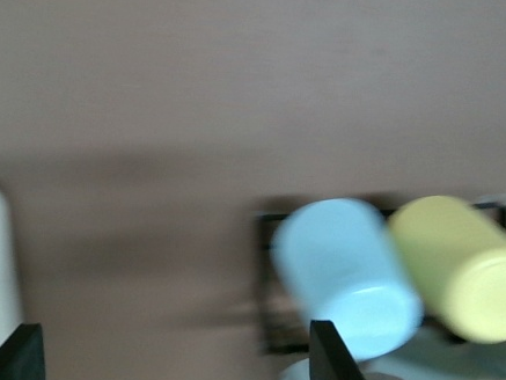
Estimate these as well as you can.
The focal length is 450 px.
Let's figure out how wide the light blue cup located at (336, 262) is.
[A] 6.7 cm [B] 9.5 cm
A
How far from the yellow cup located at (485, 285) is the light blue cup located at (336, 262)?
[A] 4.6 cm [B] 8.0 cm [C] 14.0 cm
B
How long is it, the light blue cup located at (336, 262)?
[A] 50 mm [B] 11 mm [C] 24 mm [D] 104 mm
D
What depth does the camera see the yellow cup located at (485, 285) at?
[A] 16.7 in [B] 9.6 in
B
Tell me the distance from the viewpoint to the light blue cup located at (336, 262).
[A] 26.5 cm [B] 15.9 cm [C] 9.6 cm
A
